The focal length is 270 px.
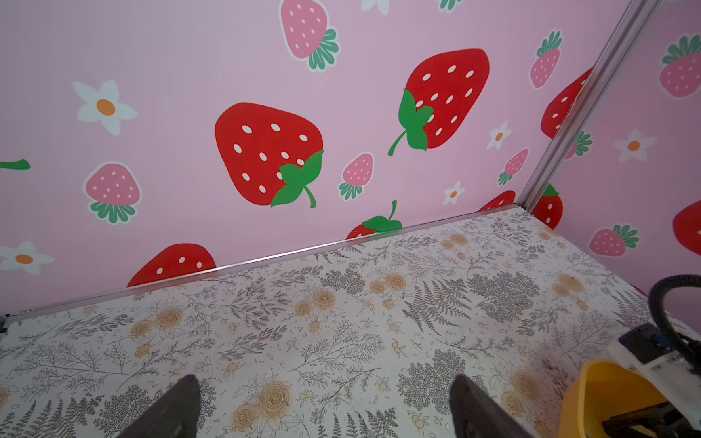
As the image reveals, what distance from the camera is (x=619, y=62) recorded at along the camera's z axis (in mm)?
631

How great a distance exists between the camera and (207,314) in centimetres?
43.2

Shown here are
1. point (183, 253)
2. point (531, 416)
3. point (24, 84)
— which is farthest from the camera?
point (183, 253)

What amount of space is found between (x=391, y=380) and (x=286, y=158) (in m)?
0.371

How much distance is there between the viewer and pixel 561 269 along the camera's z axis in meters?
0.618

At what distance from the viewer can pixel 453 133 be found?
23.50 inches

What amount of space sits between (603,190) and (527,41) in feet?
1.257

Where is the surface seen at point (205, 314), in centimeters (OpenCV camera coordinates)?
(-24.6, 15.1, 43.2)

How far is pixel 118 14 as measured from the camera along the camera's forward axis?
0.965 ft

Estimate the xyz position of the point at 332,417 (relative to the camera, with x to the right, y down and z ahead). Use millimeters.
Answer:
(-25, 247, 347)

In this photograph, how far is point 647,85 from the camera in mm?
607

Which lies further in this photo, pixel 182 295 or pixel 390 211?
pixel 390 211

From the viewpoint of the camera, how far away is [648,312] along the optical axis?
1.826 ft

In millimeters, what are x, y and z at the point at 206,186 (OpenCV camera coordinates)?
(-243, -50, 436)

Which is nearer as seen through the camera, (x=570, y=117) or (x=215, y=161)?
(x=215, y=161)

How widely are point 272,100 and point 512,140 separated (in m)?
0.568

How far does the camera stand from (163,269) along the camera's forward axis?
0.481 meters

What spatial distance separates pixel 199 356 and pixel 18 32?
0.414 m

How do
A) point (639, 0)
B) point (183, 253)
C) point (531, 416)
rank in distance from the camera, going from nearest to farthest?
point (531, 416), point (183, 253), point (639, 0)

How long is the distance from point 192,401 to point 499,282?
60.3 centimetres

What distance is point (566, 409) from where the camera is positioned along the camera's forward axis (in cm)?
35.5

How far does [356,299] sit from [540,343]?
0.313 metres

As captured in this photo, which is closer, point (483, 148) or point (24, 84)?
point (24, 84)
